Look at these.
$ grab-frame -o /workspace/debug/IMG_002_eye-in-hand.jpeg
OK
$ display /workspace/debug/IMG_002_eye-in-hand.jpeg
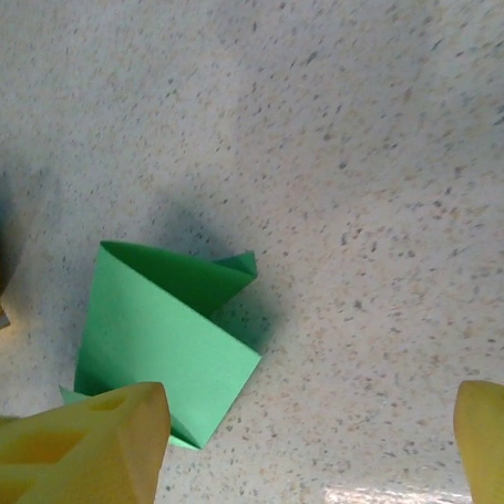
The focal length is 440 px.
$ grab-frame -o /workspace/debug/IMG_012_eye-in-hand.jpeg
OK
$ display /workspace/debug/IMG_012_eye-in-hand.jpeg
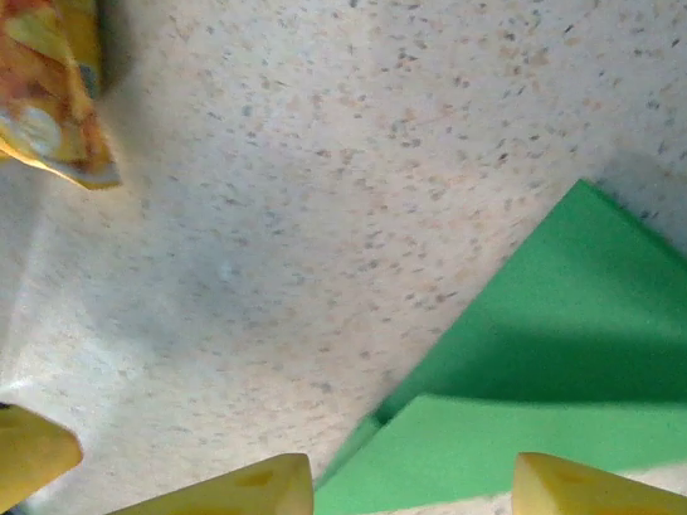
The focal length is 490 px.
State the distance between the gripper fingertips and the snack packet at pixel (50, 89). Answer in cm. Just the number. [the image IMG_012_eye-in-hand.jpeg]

23.0

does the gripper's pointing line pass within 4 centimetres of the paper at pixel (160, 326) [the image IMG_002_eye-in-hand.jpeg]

No

